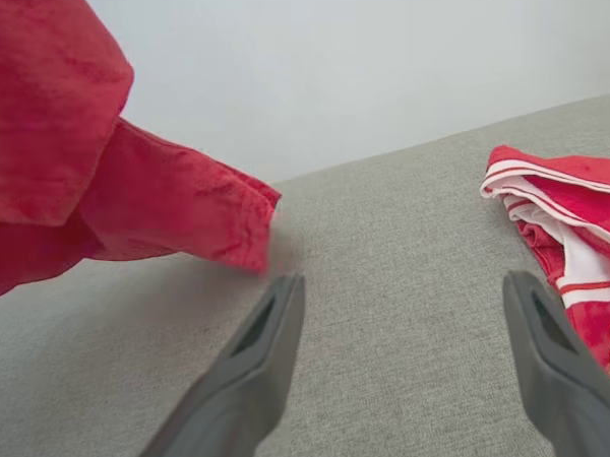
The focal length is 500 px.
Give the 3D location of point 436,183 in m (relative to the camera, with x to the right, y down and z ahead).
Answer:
(0.097, -0.035, 0.364)

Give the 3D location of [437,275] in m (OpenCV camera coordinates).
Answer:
(0.073, 0.025, 0.267)

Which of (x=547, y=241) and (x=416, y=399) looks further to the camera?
(x=547, y=241)

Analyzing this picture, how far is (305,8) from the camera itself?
593 millimetres

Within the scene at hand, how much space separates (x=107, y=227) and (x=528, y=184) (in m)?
0.21

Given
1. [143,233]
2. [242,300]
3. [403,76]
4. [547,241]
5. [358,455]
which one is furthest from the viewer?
[403,76]

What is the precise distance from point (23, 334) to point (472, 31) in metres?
0.53

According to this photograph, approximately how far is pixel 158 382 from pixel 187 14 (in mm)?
460

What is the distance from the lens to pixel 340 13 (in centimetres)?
59.2

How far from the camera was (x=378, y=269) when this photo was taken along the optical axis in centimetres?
29.1

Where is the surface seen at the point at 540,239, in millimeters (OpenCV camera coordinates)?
(121, 4, 242)

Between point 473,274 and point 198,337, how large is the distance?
0.508 ft

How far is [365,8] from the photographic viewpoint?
588 mm

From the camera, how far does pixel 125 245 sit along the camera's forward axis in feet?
0.90

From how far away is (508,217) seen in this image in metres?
0.29

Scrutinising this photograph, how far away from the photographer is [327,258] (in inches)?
12.54

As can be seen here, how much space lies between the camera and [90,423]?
0.26m

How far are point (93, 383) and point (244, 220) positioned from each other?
11.7 cm

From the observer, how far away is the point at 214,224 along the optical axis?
283 mm

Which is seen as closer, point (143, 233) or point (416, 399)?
point (416, 399)

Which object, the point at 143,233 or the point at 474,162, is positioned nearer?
the point at 143,233

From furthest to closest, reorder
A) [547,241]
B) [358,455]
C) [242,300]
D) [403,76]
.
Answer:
[403,76] → [242,300] → [547,241] → [358,455]

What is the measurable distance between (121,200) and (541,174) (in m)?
0.21
